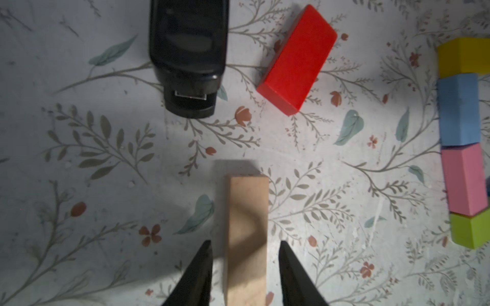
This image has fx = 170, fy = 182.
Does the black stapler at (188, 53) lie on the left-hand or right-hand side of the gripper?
left
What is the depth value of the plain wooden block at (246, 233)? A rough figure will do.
10 cm
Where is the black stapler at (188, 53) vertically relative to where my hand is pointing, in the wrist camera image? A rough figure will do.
up 9 cm
